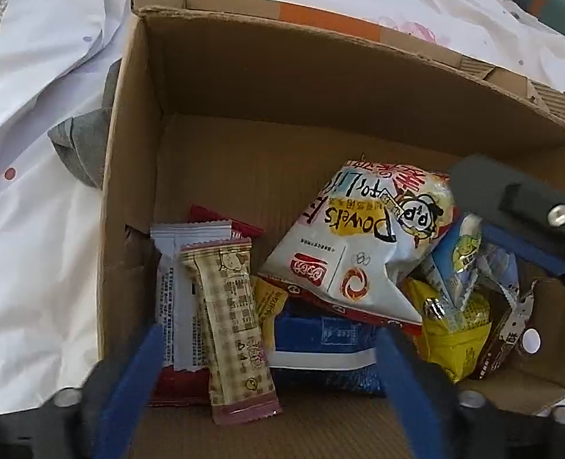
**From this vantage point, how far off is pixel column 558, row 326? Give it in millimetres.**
Around 190 millimetres.

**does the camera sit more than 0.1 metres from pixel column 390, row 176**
Yes.

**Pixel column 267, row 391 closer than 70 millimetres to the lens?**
No.

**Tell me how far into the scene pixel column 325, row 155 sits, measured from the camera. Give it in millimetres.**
Around 229 millimetres.

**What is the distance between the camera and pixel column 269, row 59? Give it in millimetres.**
Around 148 millimetres.

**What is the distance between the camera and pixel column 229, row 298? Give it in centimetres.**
Around 17.0 centimetres.

